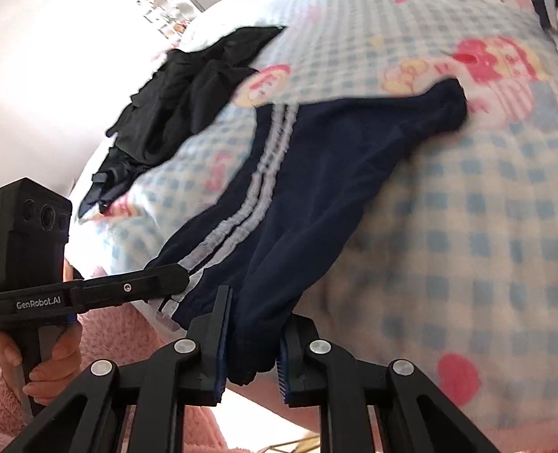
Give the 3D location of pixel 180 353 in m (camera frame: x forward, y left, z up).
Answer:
(0.073, 0.029, -0.039)

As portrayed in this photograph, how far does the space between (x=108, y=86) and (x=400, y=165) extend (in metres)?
2.547

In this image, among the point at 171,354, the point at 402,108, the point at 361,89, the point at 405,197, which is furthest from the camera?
the point at 361,89

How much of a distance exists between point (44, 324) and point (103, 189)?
40.7 cm

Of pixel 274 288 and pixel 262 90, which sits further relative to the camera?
pixel 262 90

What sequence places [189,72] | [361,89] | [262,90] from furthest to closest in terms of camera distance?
[189,72] → [262,90] → [361,89]

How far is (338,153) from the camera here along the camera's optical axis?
216 millimetres

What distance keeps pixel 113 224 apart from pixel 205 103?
24.7 centimetres

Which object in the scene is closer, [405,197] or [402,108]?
[405,197]

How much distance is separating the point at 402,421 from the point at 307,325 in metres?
0.050

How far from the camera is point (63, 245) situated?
0.608 feet

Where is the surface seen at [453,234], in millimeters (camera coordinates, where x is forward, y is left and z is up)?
(152, -115, -6)

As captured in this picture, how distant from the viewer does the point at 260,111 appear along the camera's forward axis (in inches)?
12.23

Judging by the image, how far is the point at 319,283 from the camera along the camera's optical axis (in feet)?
0.657

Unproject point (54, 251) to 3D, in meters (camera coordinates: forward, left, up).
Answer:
(0.169, 0.183, -0.021)

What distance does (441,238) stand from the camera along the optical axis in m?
0.157

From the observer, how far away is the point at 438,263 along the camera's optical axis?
0.152 metres

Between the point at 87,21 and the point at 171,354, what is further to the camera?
the point at 87,21

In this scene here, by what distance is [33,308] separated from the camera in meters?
0.100

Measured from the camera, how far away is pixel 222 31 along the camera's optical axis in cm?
82.1

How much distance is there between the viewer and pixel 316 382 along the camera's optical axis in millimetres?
68

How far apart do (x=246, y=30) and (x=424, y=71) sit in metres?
0.553

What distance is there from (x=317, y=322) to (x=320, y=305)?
1.3cm
